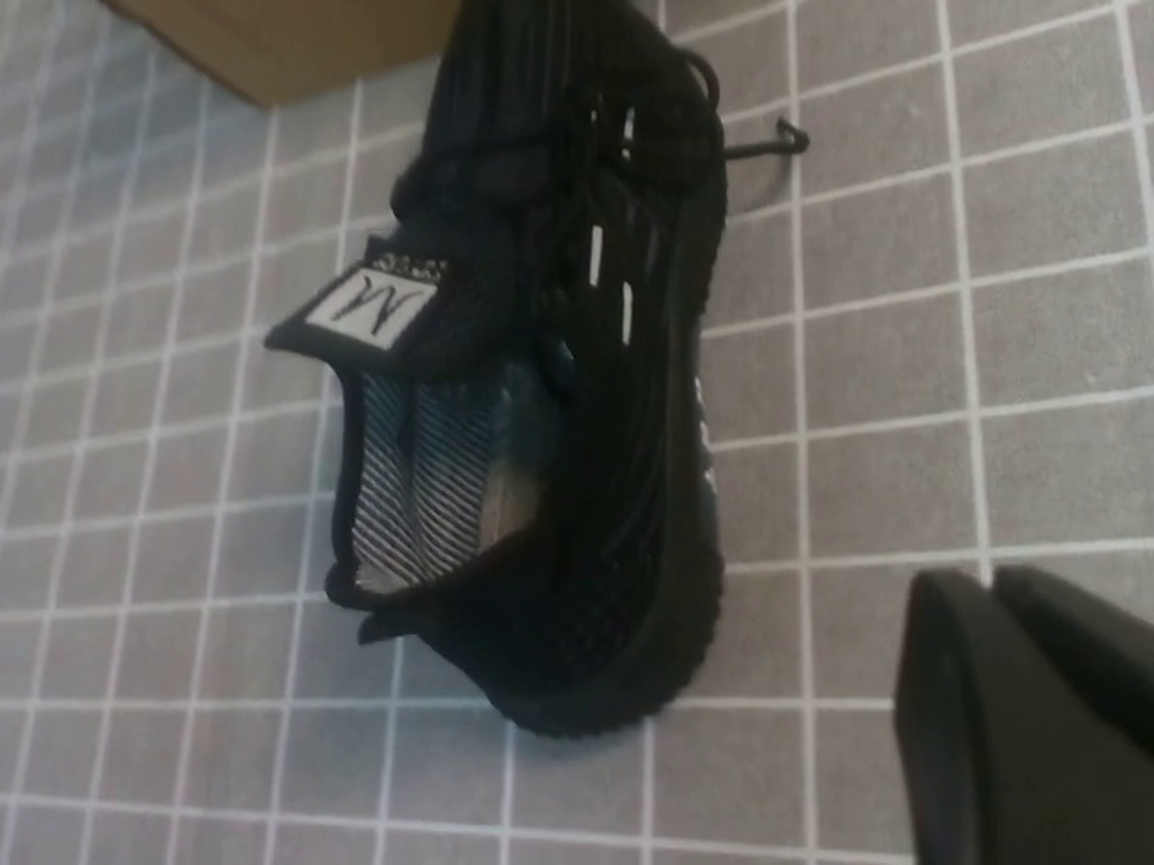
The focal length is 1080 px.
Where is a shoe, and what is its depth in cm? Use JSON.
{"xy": [586, 190], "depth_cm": 32.0}
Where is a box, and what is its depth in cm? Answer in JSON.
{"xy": [278, 53], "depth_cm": 45.3}
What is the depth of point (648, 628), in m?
0.290
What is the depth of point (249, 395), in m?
0.451
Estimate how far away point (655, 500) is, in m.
0.291
